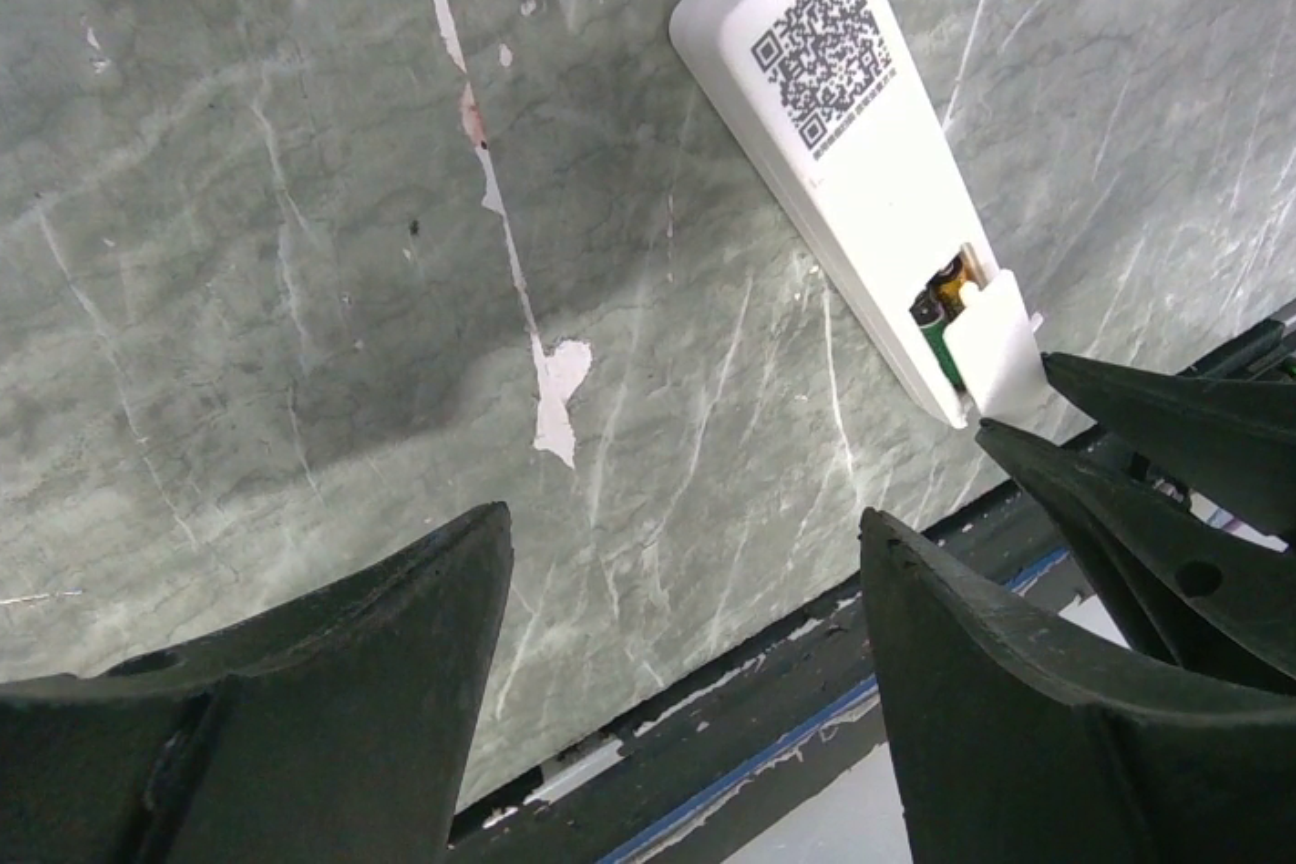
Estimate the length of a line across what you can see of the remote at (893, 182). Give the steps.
True size ≈ 3.8 cm
Edges: (806, 242), (948, 146)
Size in the image = √((948 − 806)² + (242 − 146)²) = 171 px
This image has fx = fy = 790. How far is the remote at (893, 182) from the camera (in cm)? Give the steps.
Depth = focal length × true size ÷ size in the image = 790 × 3.8 ÷ 171 = 17.6 cm
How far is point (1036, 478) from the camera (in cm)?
20.5
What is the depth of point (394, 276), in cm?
14.6
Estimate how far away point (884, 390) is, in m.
0.245
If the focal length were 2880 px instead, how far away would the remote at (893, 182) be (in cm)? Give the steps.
Depth = focal length × true size ÷ size in the image = 2880 × 3.8 ÷ 171 = 64.0 cm
